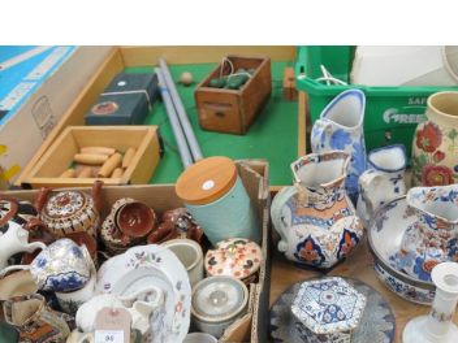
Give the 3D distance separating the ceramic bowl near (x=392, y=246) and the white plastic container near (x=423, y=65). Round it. Roughly 0.4 metres
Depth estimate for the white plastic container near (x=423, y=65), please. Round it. Roughly 1.4 metres
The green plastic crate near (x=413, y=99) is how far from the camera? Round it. Roughly 1.4 metres
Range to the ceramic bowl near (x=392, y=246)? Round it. Roughly 1.3 metres
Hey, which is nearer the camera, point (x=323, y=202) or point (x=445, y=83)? Point (x=323, y=202)
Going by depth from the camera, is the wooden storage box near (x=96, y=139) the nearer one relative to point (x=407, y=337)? Nope
